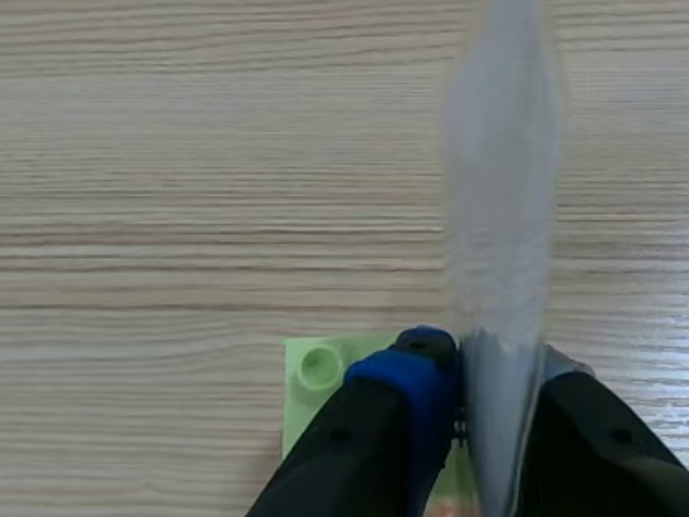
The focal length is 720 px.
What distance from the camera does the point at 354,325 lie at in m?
0.193

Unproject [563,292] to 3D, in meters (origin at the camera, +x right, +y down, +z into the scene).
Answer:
(0.058, 0.009, 0.187)

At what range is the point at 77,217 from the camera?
8.98 inches

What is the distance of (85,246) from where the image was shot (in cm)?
22.2

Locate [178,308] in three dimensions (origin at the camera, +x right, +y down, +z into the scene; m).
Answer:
(-0.046, 0.014, 0.205)

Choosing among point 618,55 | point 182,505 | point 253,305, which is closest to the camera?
point 182,505

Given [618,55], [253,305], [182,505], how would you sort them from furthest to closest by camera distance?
[618,55] → [253,305] → [182,505]

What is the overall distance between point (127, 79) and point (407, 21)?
0.096 m

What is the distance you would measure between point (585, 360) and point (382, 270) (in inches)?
2.34

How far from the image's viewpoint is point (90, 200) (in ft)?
0.755

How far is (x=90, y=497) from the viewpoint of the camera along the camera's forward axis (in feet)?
0.597

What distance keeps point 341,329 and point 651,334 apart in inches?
3.16

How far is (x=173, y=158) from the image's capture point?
233 mm

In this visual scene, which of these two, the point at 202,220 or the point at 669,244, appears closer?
the point at 669,244

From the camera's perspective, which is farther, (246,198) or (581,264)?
(246,198)

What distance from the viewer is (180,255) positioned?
21.4 cm

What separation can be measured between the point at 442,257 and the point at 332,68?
0.080 metres

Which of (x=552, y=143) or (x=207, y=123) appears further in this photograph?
(x=207, y=123)

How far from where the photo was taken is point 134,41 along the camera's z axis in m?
0.262

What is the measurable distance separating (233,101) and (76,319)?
3.33 inches

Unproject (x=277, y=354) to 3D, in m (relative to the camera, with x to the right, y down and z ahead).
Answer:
(-0.018, 0.026, 0.192)

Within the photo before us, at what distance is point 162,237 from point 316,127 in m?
0.057

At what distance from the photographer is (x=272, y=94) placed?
238 mm
